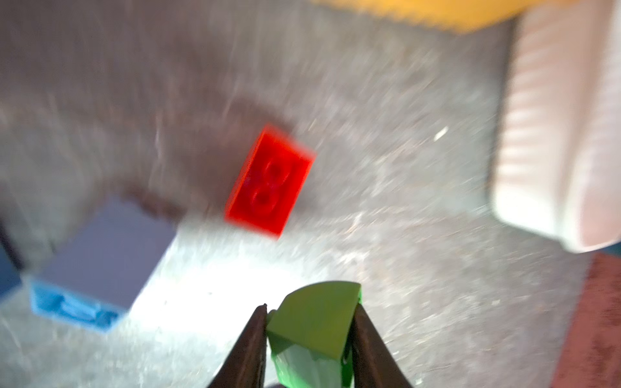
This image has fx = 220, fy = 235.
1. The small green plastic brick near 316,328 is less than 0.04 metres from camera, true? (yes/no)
No.
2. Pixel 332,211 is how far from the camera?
0.162 metres.
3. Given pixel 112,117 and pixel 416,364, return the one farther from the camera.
Pixel 416,364.
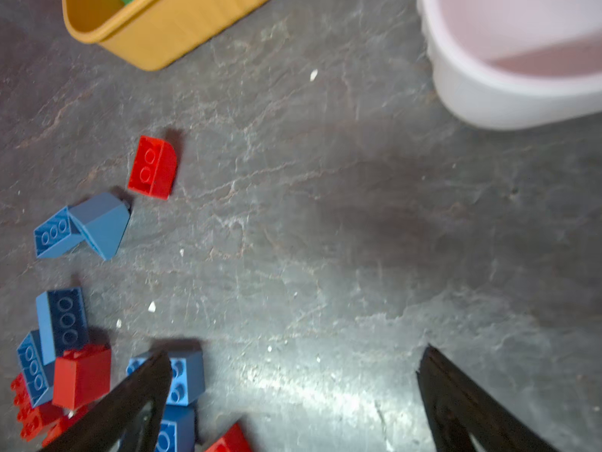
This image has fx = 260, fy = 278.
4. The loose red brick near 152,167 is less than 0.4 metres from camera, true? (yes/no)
Yes.
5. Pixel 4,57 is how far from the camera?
0.386 metres.
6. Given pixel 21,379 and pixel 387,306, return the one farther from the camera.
Pixel 21,379.
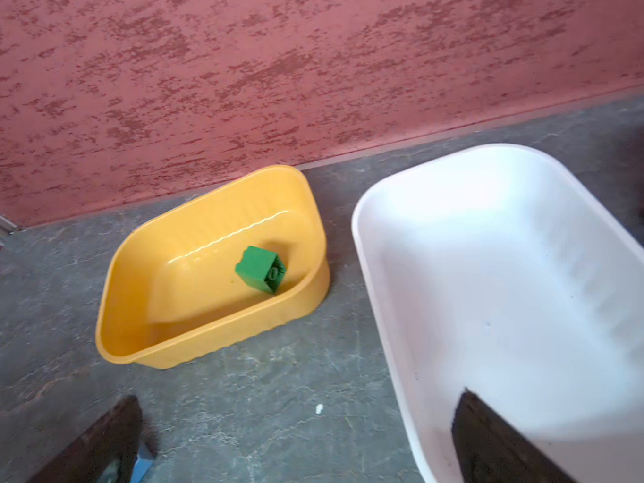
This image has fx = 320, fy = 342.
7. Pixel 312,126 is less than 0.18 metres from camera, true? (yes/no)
No.
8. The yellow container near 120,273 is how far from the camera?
0.347 metres.
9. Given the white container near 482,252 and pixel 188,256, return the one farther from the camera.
Pixel 188,256.
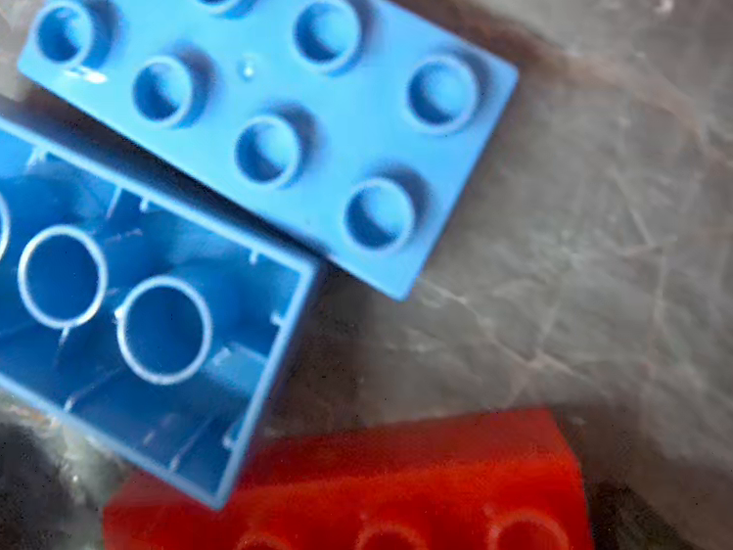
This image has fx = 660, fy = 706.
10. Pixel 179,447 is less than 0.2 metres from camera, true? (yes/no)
Yes.
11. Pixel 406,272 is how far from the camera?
0.088 metres.
